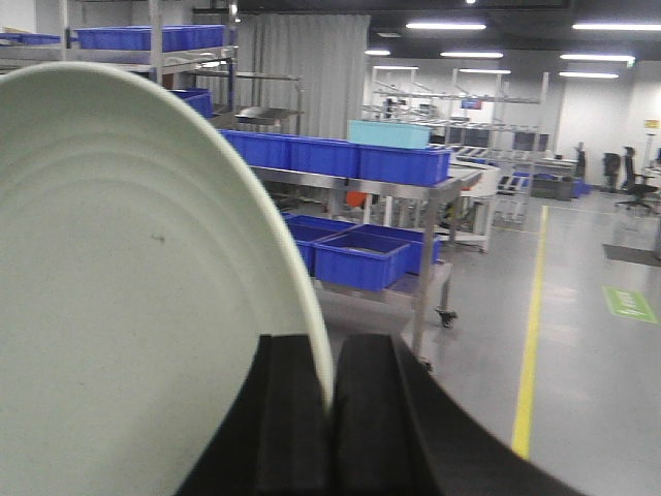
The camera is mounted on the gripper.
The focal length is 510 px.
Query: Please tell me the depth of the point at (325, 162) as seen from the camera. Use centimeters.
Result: approx. 227.4 cm
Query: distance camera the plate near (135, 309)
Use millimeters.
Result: approx. 166 mm
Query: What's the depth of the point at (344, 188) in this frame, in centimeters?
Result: approx. 219.9 cm
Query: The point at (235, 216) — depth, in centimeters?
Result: approx. 14.6 cm
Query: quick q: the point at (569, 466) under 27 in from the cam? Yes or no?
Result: no
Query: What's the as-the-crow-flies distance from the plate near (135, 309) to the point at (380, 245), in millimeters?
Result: approx. 2451 mm
